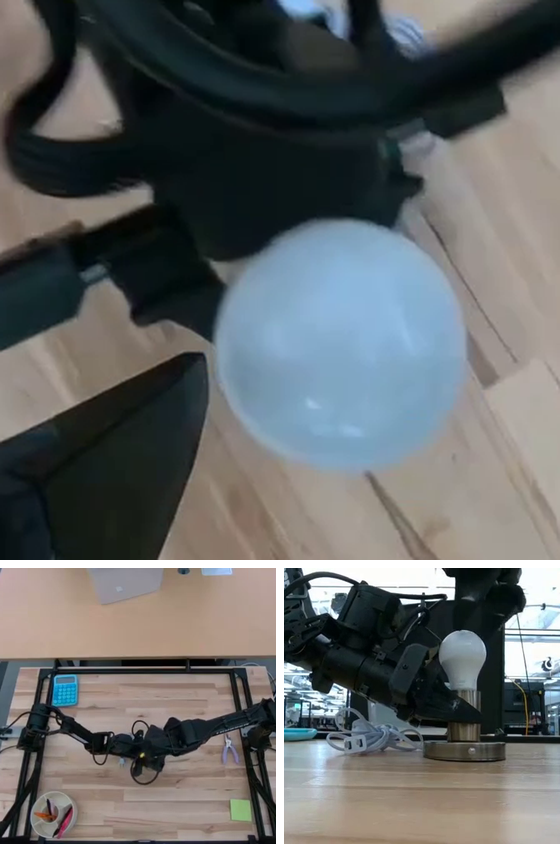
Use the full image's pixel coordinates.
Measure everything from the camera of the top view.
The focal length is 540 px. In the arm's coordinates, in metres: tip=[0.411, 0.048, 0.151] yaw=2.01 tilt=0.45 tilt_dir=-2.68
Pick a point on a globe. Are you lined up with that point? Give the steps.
Globe: pixel (342, 344)
Spot straight below the gripper: (398, 370)
Error right in the image ≈ -0.012 m
Error up in the image ≈ 0.006 m
Image right, in the arm's axes = (cos(yaw), sin(yaw)) = (cos(2.01), sin(2.01)) = (-0.425, 0.905)
Image up, in the arm's axes = (-sin(yaw), cos(yaw)) = (-0.905, -0.425)
Move = error right × image right + error up × image up = -0.012 × (-0.425, 0.905) + 0.006 × (-0.905, -0.425) = (0.000, -0.013) m
New position = tip + move = (0.411, 0.048) + (0.000, -0.013) = (0.411, 0.035) m
Distance to move = √(0.000² + (-0.013)²) = 0.013 m
Lined up (within 0.02 m)? 0.013 < 0.02, so yes
